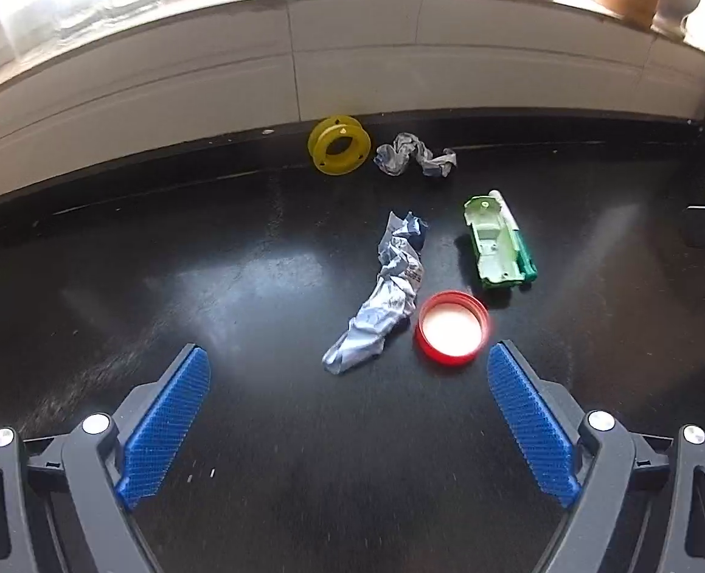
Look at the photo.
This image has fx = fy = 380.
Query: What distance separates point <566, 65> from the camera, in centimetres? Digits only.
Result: 30.9
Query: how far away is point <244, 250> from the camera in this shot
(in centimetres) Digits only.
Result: 30.1
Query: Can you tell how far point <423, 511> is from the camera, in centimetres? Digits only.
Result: 19.5
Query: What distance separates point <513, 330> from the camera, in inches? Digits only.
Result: 10.2
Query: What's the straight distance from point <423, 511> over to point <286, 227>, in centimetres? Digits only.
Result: 24.2
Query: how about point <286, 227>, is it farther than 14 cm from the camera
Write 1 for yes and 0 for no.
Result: 1
